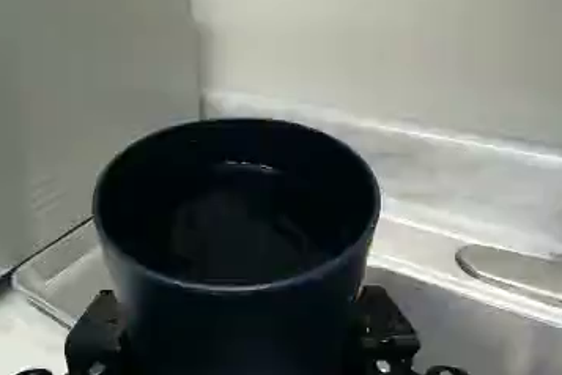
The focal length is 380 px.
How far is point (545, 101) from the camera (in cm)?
37.4
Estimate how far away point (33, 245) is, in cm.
35.3
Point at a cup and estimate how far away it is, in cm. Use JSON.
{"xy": [238, 221], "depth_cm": 16.4}
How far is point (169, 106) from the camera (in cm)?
46.4
